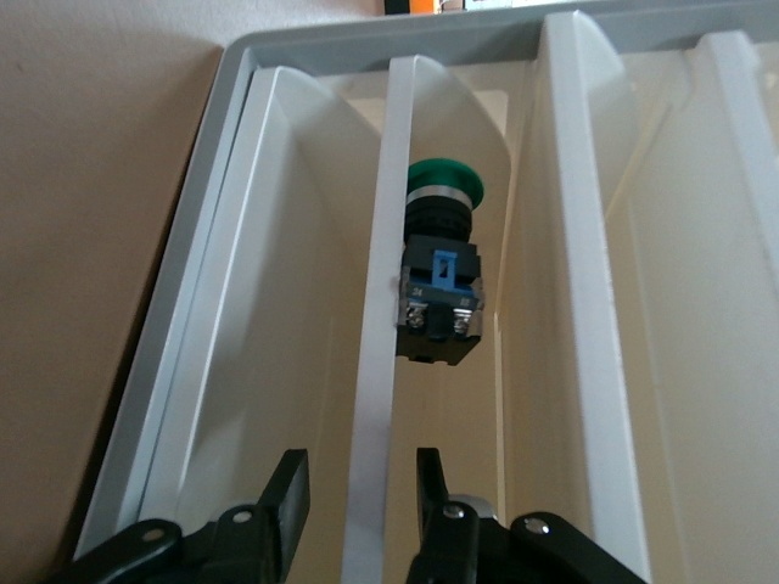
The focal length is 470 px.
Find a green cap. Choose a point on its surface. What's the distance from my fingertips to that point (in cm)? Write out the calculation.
Where the fingertips would meet: at (363, 475), depth ≈ 16.4 cm
Green cap: at (433, 170), depth ≈ 19.0 cm
Forward = object depth − fingertip depth = 19.0 − 16.4 = 2.6 cm
Right of the fingertips ≈ 2.7 cm
Down from the fingertips ≈ -11.3 cm
Distance = √(forward² + right² + down²) = √(2.6² + 2.7² + (-11.3)²) = 11.9 cm
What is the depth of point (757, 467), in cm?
15.7
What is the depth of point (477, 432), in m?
0.426
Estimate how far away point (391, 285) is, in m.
0.167
